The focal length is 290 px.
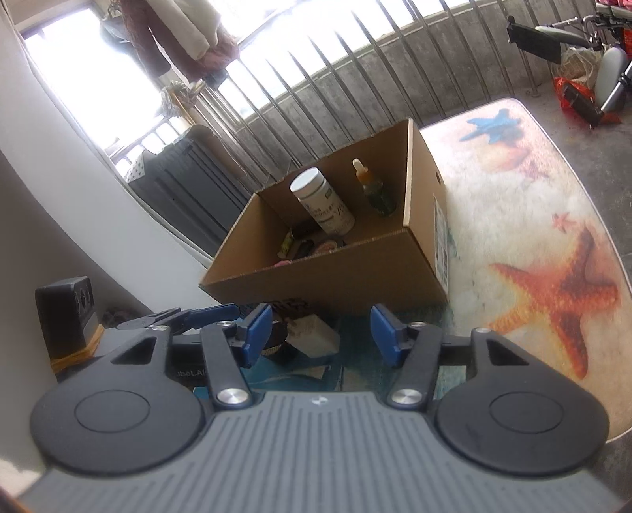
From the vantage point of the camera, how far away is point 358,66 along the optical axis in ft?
4.754

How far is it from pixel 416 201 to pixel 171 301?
1.046 metres

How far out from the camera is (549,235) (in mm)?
244

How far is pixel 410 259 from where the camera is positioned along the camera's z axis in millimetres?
246

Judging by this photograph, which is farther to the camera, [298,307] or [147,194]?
[147,194]

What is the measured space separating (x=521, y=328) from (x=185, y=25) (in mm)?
1441

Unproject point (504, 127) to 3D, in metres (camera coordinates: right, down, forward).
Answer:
(0.317, -0.199, 0.410)

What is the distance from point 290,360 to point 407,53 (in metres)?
1.601

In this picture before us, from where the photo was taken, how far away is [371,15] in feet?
3.931

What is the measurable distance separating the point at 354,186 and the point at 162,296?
89.4 centimetres

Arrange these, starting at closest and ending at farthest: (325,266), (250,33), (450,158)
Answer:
(325,266) → (450,158) → (250,33)

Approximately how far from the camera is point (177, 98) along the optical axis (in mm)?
1823

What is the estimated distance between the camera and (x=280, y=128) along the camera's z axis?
1.931 m

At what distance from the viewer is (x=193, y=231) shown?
124.9cm

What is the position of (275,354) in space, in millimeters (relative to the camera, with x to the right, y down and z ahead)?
(-56, 140, 346)

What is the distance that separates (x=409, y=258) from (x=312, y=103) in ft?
5.693

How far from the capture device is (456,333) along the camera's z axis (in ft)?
0.832

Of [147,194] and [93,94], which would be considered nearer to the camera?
[147,194]

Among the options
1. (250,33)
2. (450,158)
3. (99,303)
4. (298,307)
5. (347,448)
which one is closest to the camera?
(347,448)

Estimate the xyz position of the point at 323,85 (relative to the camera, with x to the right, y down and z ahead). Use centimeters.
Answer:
(1.9, -95.1, 160.7)

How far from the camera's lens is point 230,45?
124.7 centimetres

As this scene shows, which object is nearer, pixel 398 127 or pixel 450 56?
pixel 398 127

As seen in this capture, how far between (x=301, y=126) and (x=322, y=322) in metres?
1.786
